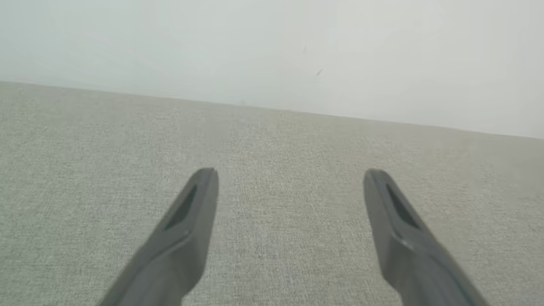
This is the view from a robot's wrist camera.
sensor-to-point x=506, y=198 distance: 35 centimeters
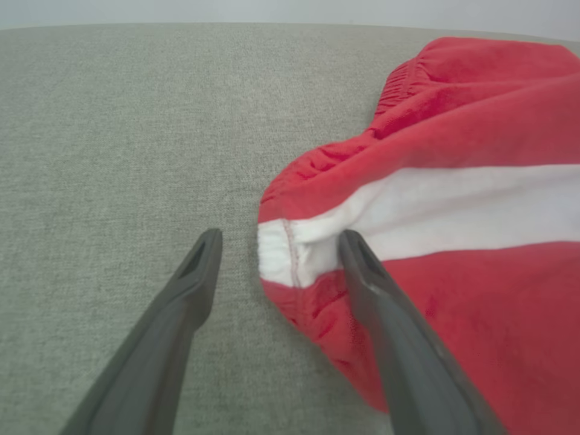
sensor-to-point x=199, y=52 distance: 23 centimeters
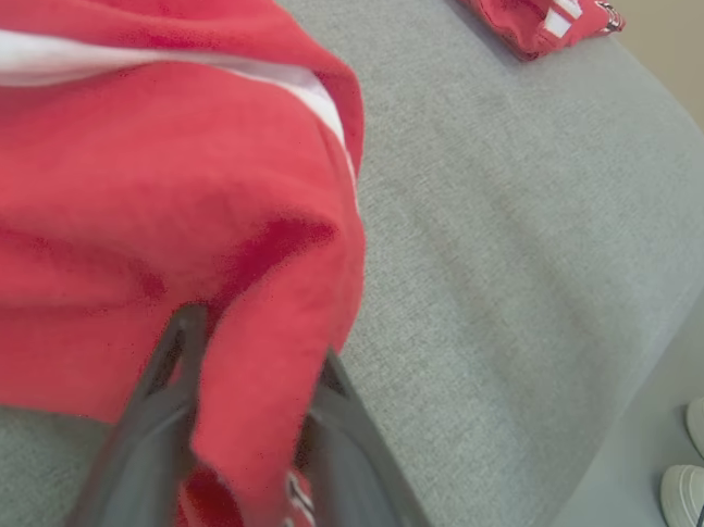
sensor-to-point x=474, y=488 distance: 19 centimeters
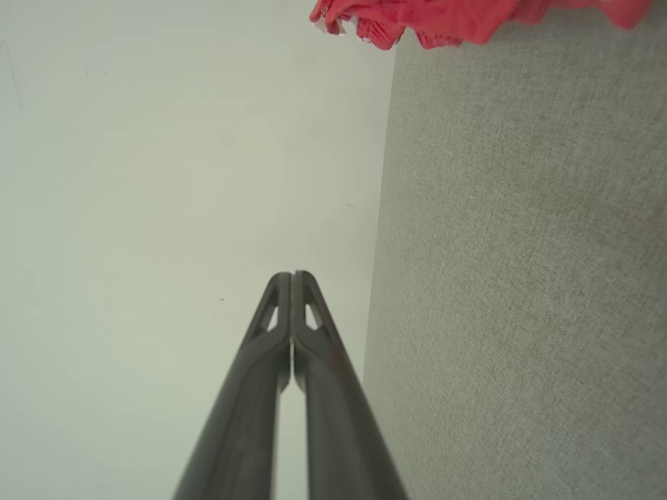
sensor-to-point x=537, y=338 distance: 19 centimeters
